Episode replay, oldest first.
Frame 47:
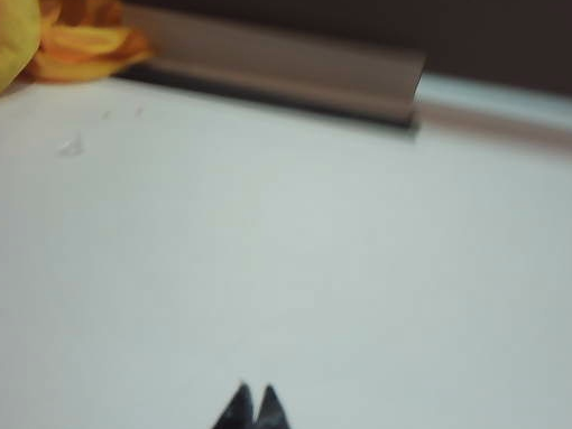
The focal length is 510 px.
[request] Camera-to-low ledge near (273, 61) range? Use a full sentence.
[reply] The depth of the low ledge near (273, 61) is 0.625 m.
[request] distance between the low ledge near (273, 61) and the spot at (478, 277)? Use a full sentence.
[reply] Measured point to point, the low ledge near (273, 61) and the spot at (478, 277) are 0.381 m apart.
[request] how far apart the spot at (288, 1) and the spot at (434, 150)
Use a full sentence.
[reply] From the spot at (288, 1) to the spot at (434, 150) it is 0.261 m.
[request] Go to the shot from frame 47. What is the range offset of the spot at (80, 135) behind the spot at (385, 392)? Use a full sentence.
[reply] The camera's distance to the spot at (80, 135) is greater than its distance to the spot at (385, 392) by 0.180 m.
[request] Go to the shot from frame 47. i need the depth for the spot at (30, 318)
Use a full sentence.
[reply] The spot at (30, 318) appears at a camera distance of 0.281 m.
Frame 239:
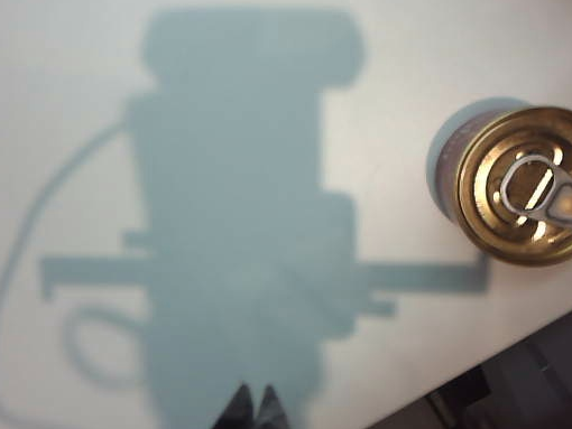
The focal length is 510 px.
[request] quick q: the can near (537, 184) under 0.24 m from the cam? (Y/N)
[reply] Y
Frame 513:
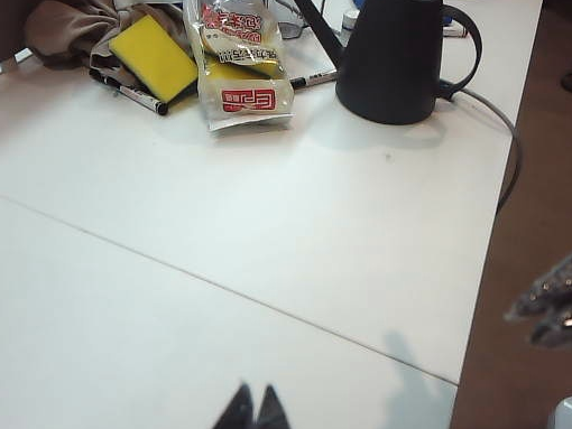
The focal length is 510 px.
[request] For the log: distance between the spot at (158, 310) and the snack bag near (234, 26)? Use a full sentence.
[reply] The actual distance between the spot at (158, 310) and the snack bag near (234, 26) is close to 0.387 m.
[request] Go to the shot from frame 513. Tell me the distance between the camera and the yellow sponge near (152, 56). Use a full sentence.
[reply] Seen from the camera, the yellow sponge near (152, 56) lies at a depth of 0.690 m.
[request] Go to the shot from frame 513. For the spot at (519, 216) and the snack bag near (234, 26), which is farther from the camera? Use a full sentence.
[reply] Of the two, the spot at (519, 216) and the snack bag near (234, 26), the farther is the spot at (519, 216).
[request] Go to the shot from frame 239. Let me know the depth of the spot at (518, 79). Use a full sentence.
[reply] Seen from the camera, the spot at (518, 79) lies at a depth of 0.194 m.
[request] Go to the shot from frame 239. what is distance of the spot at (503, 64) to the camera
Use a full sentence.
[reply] The camera depth at the spot at (503, 64) is 0.194 m.
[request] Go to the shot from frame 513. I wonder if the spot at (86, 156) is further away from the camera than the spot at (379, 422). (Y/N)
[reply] Y
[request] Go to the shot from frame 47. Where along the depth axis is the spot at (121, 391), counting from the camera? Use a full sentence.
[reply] The z-distance from the camera to the spot at (121, 391) is 0.253 m.
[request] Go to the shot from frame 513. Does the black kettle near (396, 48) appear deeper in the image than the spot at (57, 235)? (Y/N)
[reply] Y
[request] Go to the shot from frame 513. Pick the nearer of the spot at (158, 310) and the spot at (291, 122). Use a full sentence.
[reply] When the spot at (158, 310) and the spot at (291, 122) are compared by distance to the camera, the closer is the spot at (158, 310).
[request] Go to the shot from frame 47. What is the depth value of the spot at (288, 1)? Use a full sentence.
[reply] The camera is separated from the spot at (288, 1) by 0.616 m.
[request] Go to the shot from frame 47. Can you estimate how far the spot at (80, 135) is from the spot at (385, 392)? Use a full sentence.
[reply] The estimated distance from the spot at (80, 135) to the spot at (385, 392) is 0.338 m.
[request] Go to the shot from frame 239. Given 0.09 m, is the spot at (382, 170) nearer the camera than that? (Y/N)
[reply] N
